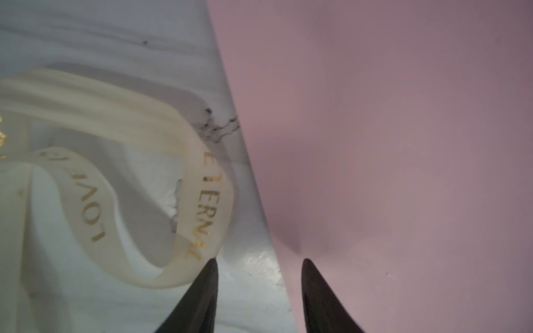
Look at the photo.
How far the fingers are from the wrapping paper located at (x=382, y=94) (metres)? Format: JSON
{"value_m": 0.101}
